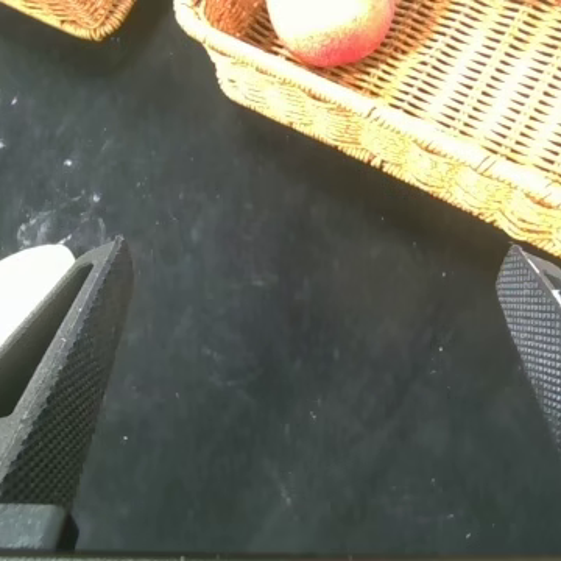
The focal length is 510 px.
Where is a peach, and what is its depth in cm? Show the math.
Position in the image: (331, 30)
Opposite edges: (278, 33), (385, 33)
Span in the image = 385 - 278 = 107 px
True span ≈ 5.9 cm
Depth = focal length * true span / span in the image = 510 * 5.9 / 107 = 28.1 cm
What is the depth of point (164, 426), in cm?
29.8
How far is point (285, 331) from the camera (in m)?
0.290
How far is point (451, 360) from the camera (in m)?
0.263
